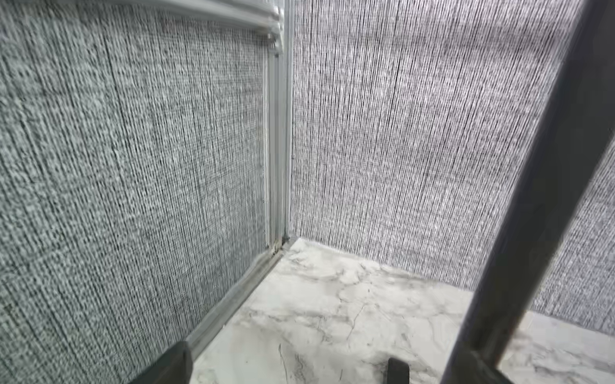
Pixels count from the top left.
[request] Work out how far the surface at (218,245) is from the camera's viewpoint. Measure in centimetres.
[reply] 45 centimetres
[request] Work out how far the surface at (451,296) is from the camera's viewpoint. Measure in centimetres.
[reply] 43 centimetres
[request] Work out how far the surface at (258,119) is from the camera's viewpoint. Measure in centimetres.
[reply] 48 centimetres
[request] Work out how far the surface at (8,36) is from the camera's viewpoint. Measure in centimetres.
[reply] 20 centimetres
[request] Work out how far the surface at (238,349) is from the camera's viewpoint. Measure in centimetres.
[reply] 34 centimetres
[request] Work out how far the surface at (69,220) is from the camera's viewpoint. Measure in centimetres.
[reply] 25 centimetres
